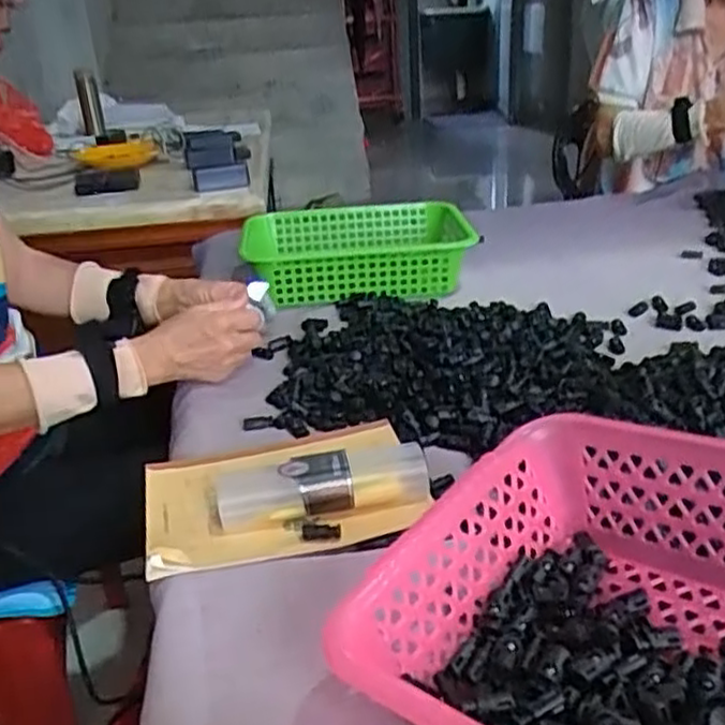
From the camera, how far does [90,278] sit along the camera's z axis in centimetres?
94.9

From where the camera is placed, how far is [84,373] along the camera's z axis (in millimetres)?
719

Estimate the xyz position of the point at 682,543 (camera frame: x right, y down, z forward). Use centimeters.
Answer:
(18.2, 10.3, 43.3)

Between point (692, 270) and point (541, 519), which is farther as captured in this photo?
point (692, 270)

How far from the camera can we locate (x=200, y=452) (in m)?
0.677

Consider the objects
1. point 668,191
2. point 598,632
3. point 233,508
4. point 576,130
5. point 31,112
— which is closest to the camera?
point 598,632

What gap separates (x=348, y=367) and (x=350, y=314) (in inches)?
6.70

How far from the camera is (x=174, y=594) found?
0.493m

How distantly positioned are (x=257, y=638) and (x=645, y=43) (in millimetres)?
1225

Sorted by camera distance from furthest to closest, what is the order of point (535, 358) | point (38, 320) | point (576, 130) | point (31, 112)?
point (31, 112), point (576, 130), point (38, 320), point (535, 358)

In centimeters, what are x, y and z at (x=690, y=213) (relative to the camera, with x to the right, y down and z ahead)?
(53.1, -24.1, 123.2)

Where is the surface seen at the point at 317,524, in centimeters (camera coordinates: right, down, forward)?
(-3.2, 11.7, 54.7)

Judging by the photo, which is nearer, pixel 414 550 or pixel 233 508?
pixel 414 550

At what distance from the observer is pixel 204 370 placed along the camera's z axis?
0.791 m

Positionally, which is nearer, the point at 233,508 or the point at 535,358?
the point at 233,508

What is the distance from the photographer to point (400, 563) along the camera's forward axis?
39.9 cm

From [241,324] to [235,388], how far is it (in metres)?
0.069

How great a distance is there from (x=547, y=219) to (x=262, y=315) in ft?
2.267

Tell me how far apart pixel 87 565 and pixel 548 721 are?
23.02 inches

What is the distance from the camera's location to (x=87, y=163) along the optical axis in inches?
85.03

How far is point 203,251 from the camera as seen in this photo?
140.0cm

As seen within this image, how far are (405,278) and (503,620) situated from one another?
0.603 meters

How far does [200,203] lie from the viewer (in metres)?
1.785
